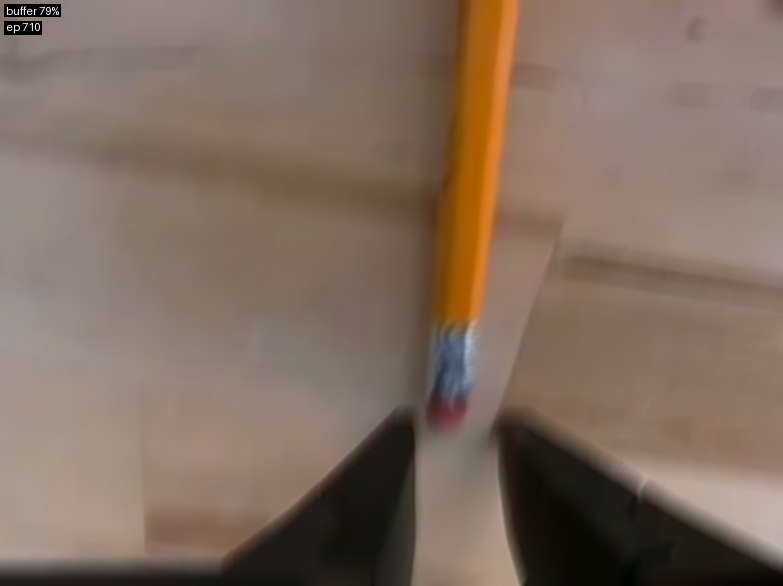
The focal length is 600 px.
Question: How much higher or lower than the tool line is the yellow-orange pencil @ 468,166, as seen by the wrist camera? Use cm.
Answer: up 4.8 centimetres

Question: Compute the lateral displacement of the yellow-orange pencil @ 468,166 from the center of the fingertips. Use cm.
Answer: left 0.3 centimetres

